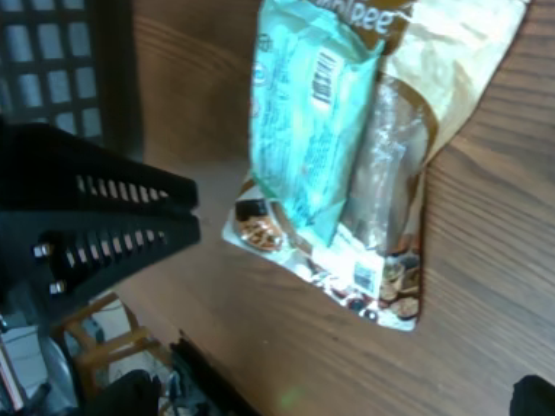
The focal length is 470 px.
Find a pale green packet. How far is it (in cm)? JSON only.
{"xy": [314, 73], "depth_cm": 23.2}
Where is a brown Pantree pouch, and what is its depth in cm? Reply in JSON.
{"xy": [443, 10], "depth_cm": 21.1}
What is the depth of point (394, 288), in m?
0.276
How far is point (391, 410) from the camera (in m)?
0.350
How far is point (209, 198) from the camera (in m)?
0.432
